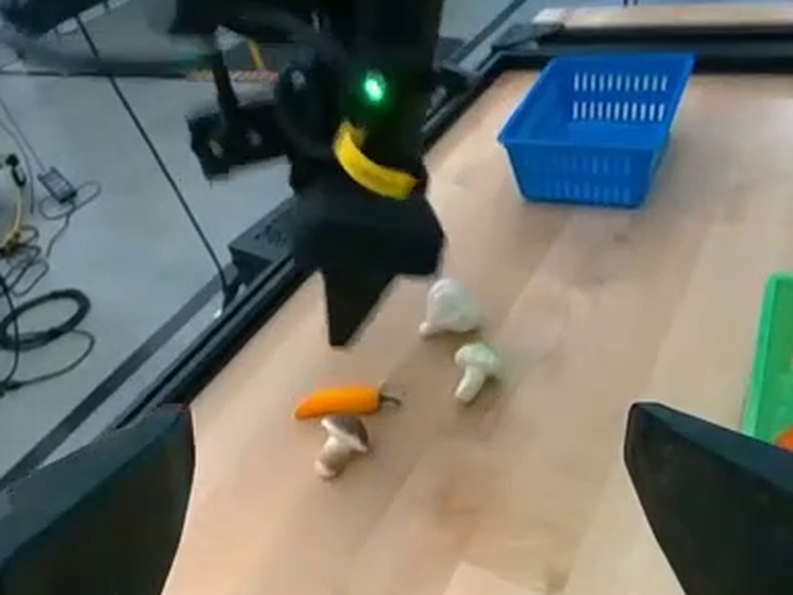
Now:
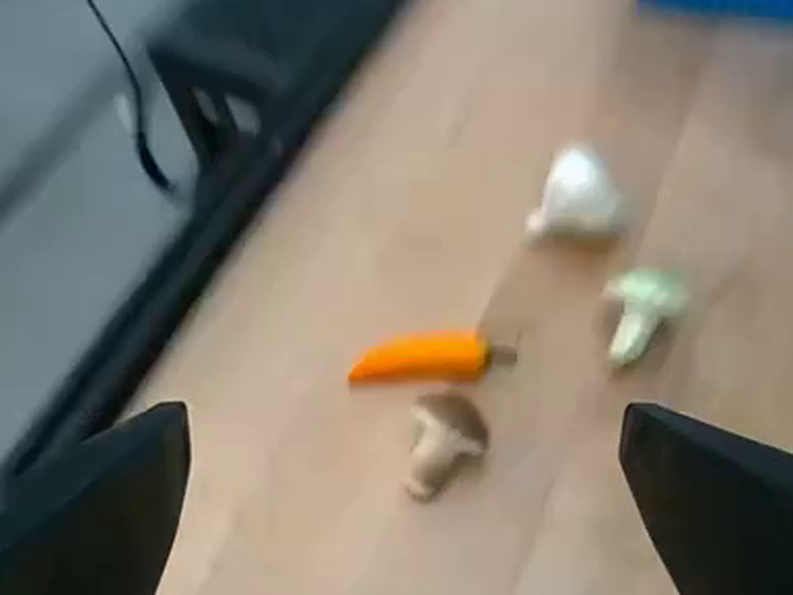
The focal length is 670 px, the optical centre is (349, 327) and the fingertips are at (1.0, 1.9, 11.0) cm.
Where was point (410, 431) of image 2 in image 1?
[323, 438]
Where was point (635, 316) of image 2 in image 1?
[468, 371]
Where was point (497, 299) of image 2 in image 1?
[396, 372]
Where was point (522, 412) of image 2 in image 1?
[398, 431]
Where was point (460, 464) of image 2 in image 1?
[353, 457]
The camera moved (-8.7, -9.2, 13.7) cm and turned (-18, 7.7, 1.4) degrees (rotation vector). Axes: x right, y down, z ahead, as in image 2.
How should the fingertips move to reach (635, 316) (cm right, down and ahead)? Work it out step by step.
In image 1: (468, 371)
Lens distortion: small
With the camera's turn undone = (468, 371) rotated by (18, -7.7, -1.4) degrees = (377, 156)
Parallax in x = 377 - 635 = -258 px
Pixels from centre = 377 - 349 = 28 px
Depth = (focal length * move right - pixels from centre * move ahead) / parallax = (670 * (-8.7) - 28 * 13.7) / (-258) = (-5829 - 383.6) / (-258) = -6212.6 / (-258) = 24.1 cm
Right of the camera = (x - centre x) * depth / focal length = (635 - 349) * 24.1 / 670 = 10.3 cm
Down from the camera = (y - centre y) * depth / focal length = (316 - 327) * 24.1 / 670 = -0.4 cm
From the fingertips = (right, down, depth) - fingertips = (10.3, -0.4, 24.1) - (1.0, 1.9, 11.0) = (9.3, -2.3, 13.1) cm
If I closed now, would that point be between the fingertips? no
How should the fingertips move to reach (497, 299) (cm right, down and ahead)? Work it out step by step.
In image 1: (396, 372)
Lens distortion: small
With the camera's turn undone = (396, 372) rotated by (18, -7.7, -1.4) degrees = (304, 158)
Parallax in x = 304 - 497 = -193 px
Pixels from centre = 304 - 349 = -45 px
Depth = (focal length * move right - pixels from centre * move ahead) / parallax = (670 * (-8.7) - (-45) * 13.7) / (-193) = (-5829 - (-616.5)) / (-193) = -5212.5 / (-193) = 27.0 cm
Right of the camera = (x - centre x) * depth / focal length = (497 - 349) * 27.0 / 670 = 6.0 cm
Down from the camera = (y - centre y) * depth / focal length = (299 - 327) * 27.0 / 670 = -1.1 cm
From the fingertips = (right, down, depth) - fingertips = (6.0, -1.1, 27.0) - (1.0, 1.9, 11.0) = (5.0, -3.0, 16.0) cm
If I closed now, would that point be between the fingertips? no
